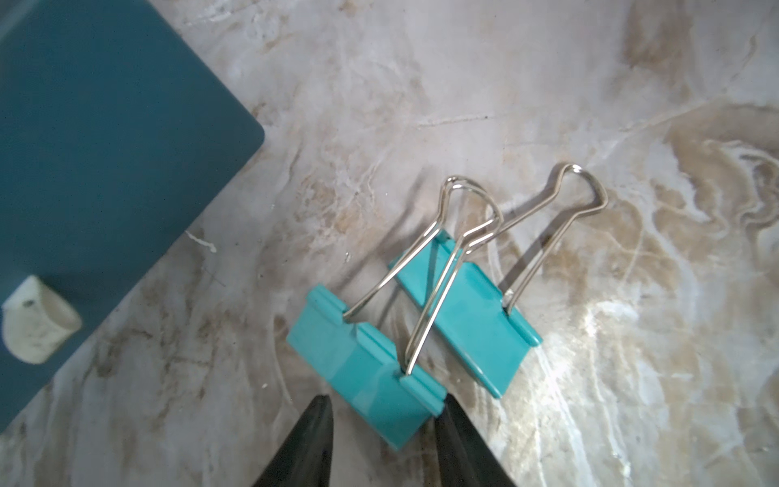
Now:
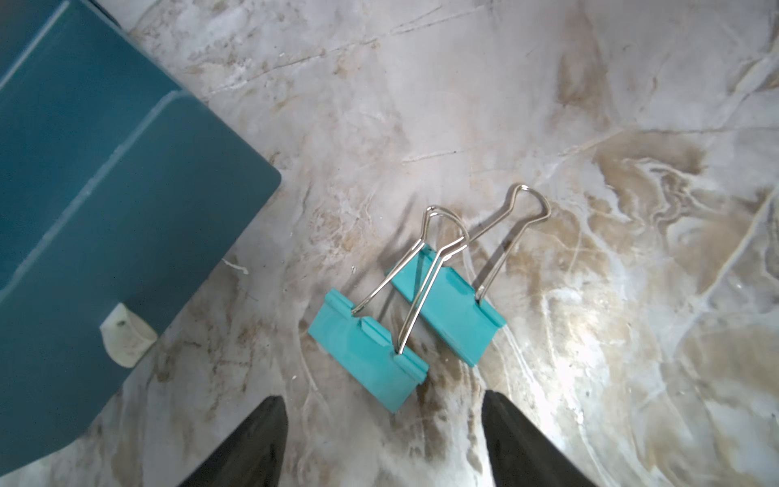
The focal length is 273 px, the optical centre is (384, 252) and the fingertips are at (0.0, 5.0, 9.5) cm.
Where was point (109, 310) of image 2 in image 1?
[17, 284]
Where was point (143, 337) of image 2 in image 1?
[56, 324]
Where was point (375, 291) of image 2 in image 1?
[375, 289]
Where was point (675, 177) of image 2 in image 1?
[773, 167]
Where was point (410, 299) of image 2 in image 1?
[420, 302]
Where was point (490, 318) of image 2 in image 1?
[521, 333]
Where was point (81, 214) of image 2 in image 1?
out of view
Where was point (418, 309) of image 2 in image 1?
[432, 317]
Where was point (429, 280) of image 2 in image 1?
[446, 280]
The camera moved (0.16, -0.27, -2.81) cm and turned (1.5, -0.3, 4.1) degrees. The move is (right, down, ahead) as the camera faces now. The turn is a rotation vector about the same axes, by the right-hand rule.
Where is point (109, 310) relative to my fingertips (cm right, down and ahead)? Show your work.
Match in image 1: (17, 284)
Lens distortion: small
Without the rotation = (17, 284) rotated by (-1.5, 0.3, -4.1) degrees = (23, 317)
Disparity in x = 23 - 109 = -86 px
Pixels from centre = 23 - 384 = -361 px
Depth = (focal length * move right - pixels from centre * move ahead) / disparity = (273 * 0.16 - (-361) * (-2.81)) / (-86) = (43.68 - 1014.41) / (-86) = -970.73 / (-86) = 11.3 cm
Right of the camera: about -11.4 cm
Down from the camera: about 2.2 cm
From the fingertips = (right, down, depth) - fingertips = (-11.4, 2.2, 11.3) - (0.0, 5.0, 9.5) = (-11.4, -2.8, 1.8) cm
Between the fingers? no
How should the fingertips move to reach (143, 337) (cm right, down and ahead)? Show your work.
Match in image 1: (56, 324)
Lens distortion: small
Without the rotation = (56, 324) rotated by (-1.5, 0.3, -4.1) degrees = (63, 355)
Disparity in x = 63 - 143 = -80 px
Pixels from centre = 63 - 384 = -321 px
Depth = (focal length * move right - pixels from centre * move ahead) / disparity = (273 * 0.16 - (-321) * (-2.81)) / (-80) = (43.68 - 902.01) / (-80) = -858.33 / (-80) = 10.7 cm
Right of the camera: about -9.5 cm
Down from the camera: about 3.1 cm
From the fingertips = (right, down, depth) - fingertips = (-9.5, 3.1, 10.7) - (0.0, 5.0, 9.5) = (-9.5, -1.9, 1.2) cm
Between the fingers? no
